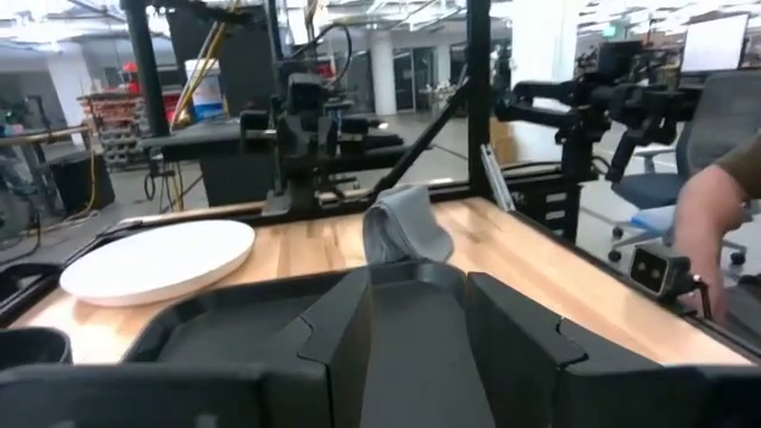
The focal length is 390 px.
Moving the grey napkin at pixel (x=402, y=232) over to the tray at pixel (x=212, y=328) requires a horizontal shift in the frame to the left.
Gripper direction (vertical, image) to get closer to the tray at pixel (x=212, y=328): down.
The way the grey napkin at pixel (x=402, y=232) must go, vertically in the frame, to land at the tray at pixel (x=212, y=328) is down.
